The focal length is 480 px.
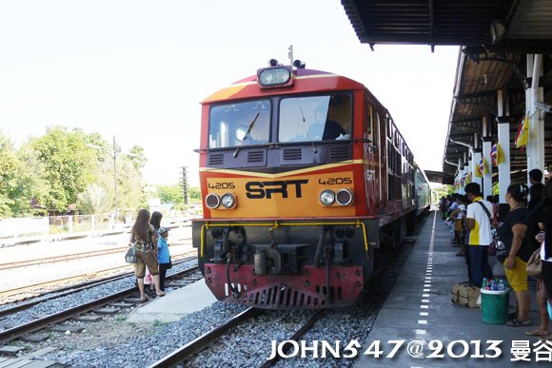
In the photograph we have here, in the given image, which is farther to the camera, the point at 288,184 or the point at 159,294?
the point at 159,294

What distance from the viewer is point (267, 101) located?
279 inches

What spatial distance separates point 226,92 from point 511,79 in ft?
33.6

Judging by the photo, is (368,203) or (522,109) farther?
(522,109)

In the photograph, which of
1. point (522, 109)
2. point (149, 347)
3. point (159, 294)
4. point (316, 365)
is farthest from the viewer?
point (522, 109)

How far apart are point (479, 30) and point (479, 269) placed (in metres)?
3.78

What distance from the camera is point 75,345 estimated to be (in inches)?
251

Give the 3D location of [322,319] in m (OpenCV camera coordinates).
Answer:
(0.67, 1.97, 7.03)

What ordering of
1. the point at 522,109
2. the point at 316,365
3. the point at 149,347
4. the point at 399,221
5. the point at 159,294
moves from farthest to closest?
the point at 522,109 > the point at 399,221 > the point at 159,294 > the point at 149,347 > the point at 316,365

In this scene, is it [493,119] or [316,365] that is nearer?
[316,365]

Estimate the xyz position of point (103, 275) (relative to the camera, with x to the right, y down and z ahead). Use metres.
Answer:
(-4.54, 2.40, 12.74)

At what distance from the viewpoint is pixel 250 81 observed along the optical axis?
7.28 m

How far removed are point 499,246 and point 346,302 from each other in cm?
203

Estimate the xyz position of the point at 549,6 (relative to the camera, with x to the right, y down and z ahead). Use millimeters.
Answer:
(3866, -2515, 6828)

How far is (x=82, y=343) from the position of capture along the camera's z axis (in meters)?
6.43

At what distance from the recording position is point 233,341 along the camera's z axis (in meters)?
5.95

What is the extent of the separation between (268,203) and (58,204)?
4938 centimetres

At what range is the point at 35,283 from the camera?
37.5 ft

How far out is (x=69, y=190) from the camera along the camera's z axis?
2064 inches

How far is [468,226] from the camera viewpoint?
7.26m

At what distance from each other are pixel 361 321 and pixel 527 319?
2105 millimetres

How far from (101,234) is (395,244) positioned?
2376 centimetres

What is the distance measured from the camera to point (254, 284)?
6.84 metres
